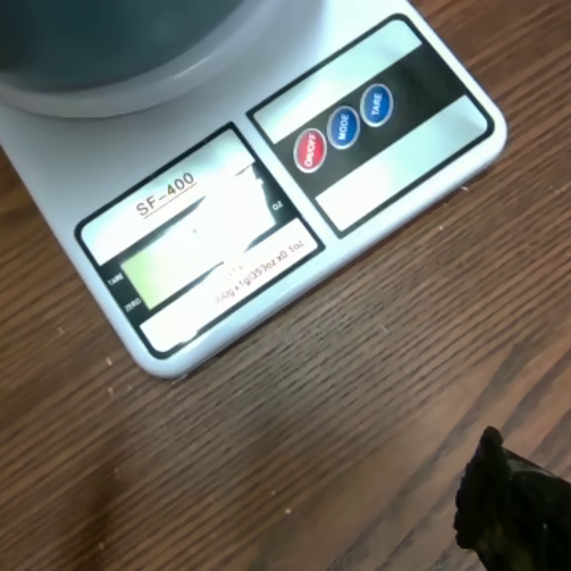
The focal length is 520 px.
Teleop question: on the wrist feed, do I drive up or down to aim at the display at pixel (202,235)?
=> up
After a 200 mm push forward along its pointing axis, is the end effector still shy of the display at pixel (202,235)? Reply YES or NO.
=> NO
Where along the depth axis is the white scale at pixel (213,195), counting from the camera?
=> 177 mm
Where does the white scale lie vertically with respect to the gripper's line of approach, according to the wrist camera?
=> up by 22 mm
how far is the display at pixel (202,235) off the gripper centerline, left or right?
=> left by 8 mm
